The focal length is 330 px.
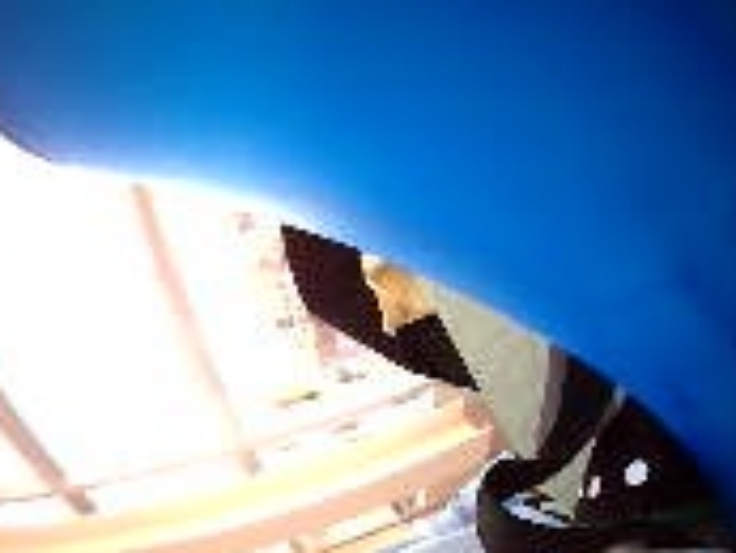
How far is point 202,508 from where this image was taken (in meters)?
1.085

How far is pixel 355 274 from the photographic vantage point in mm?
755

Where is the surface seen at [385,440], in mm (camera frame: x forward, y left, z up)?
(1422, -88, -764)

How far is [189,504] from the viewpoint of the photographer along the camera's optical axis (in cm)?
108.2

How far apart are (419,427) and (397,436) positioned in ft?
0.395

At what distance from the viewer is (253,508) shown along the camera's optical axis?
1.108 meters

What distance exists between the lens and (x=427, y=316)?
680 mm

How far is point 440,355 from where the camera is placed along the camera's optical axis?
0.671 meters

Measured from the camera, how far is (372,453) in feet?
4.509

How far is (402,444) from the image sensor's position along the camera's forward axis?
142.7cm

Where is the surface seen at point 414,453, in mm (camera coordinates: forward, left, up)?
(1365, -224, -801)

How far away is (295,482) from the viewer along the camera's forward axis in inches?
48.58

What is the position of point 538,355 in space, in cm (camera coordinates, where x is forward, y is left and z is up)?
(25.5, -14.4, -6.2)
